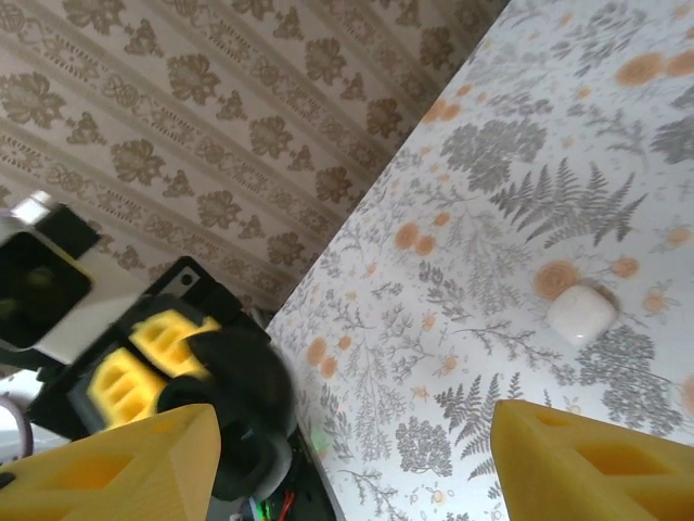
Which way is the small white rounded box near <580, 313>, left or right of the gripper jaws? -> right
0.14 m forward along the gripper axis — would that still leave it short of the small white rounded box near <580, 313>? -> Yes.
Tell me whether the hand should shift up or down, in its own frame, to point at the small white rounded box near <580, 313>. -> Down.
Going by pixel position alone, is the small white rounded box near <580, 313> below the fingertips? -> No.
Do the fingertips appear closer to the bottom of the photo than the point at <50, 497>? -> No.
